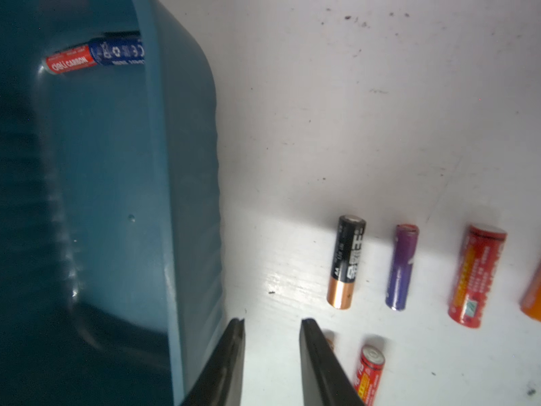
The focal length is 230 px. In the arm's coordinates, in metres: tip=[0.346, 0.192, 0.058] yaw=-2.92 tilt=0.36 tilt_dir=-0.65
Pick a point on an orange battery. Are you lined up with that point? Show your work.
Orange battery: at (535, 305)
Spot straight below the gripper: (286, 273)
Error right in the picture ≈ 0.120 m
Error up in the picture ≈ 0.003 m
Picture right, in the arm's axes = (cos(yaw), sin(yaw)) = (cos(-2.92), sin(-2.92)) = (-0.976, -0.220)
Picture up, in the arm's axes = (-sin(yaw), cos(yaw)) = (0.220, -0.976)
Move = error right × picture right + error up × picture up = 0.120 × (-0.976, -0.220) + 0.003 × (0.220, -0.976) = (-0.116, -0.029) m
Goal = tip + move = (0.346, 0.192) + (-0.116, -0.029) = (0.230, 0.163) m
Distance to move = √((-0.116)² + (-0.029)²) = 0.120 m
Lined up (within 0.02 m)? 0.120 ≥ 0.02, so no
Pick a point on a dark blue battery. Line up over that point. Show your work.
Dark blue battery: at (116, 49)
Spot straight below the gripper: (286, 273)
Error right in the picture ≈ -0.100 m
Error up in the picture ≈ 0.123 m
Picture right, in the arm's axes = (cos(yaw), sin(yaw)) = (cos(-2.92), sin(-2.92)) = (-0.976, -0.220)
Picture up, in the arm's axes = (-sin(yaw), cos(yaw)) = (0.220, -0.976)
Move = error right × picture right + error up × picture up = -0.100 × (-0.976, -0.220) + 0.123 × (0.220, -0.976) = (0.125, -0.098) m
Goal = tip + move = (0.346, 0.192) + (0.125, -0.098) = (0.471, 0.094) m
Distance to move = √(0.125² + (-0.098)²) = 0.159 m
Lined up before moving (within 0.02 m)? 0.159 ≥ 0.02, so no
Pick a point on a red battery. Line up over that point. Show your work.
Red battery: at (486, 237)
Spot straight below the gripper: (286, 273)
Error right in the picture ≈ 0.093 m
Error up in the picture ≈ 0.033 m
Picture right, in the arm's axes = (cos(yaw), sin(yaw)) = (cos(-2.92), sin(-2.92)) = (-0.976, -0.220)
Picture up, in the arm's axes = (-sin(yaw), cos(yaw)) = (0.220, -0.976)
Move = error right × picture right + error up × picture up = 0.093 × (-0.976, -0.220) + 0.033 × (0.220, -0.976) = (-0.084, -0.053) m
Goal = tip + move = (0.346, 0.192) + (-0.084, -0.053) = (0.262, 0.139) m
Distance to move = √((-0.084)² + (-0.053)²) = 0.099 m
Lined up before moving (within 0.02 m)? 0.099 ≥ 0.02, so no
